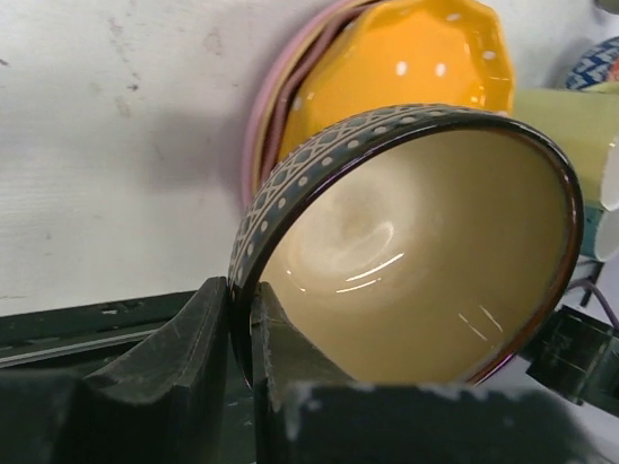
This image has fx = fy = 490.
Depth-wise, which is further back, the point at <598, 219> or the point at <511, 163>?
point at <598, 219>

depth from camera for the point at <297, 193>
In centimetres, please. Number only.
11.8

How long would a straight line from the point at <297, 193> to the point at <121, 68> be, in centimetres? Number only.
15.4

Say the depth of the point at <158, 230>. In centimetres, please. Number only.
26.9

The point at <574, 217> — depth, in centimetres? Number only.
15.4

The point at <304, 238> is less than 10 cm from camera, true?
No.

